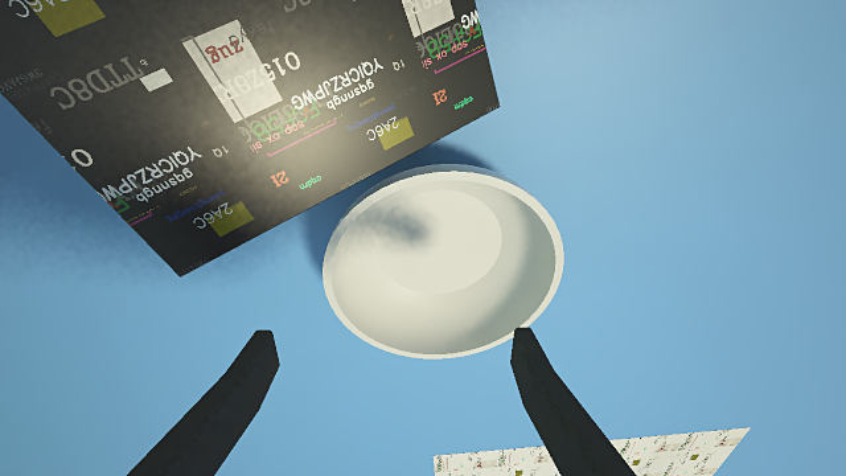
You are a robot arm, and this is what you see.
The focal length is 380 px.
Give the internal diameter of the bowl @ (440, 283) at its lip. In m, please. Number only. 0.107
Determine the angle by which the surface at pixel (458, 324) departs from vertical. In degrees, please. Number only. 34
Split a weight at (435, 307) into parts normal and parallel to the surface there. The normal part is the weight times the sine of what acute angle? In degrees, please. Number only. 53
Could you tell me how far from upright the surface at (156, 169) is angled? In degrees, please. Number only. 69
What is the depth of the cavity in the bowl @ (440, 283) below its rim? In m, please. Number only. 0.029
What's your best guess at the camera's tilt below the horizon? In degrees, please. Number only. 56
